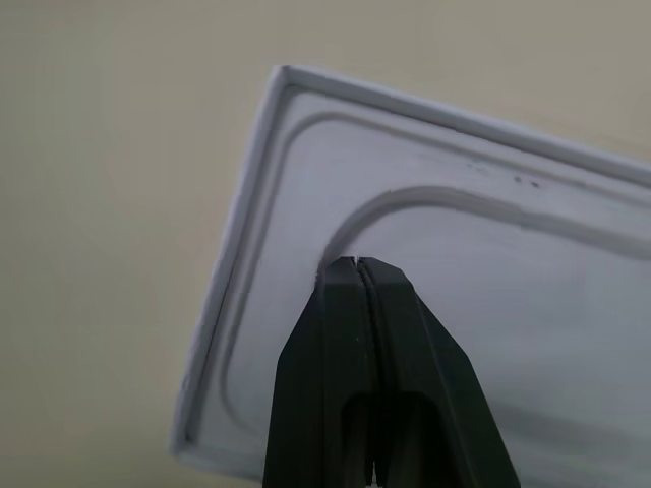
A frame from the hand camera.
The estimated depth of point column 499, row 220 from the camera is 10.9 cm.
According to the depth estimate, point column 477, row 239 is 10.9 cm from the camera.
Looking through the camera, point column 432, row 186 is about 10.8 cm away.
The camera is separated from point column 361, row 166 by 10.6 cm.
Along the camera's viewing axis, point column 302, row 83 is 10.9 cm out.
